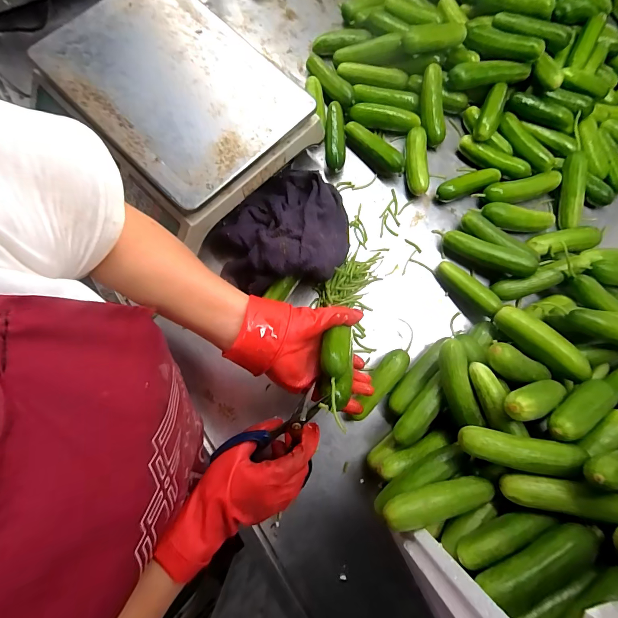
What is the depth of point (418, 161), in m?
0.514
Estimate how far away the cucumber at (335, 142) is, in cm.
52.5
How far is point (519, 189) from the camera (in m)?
0.501
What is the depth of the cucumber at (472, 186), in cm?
52.1
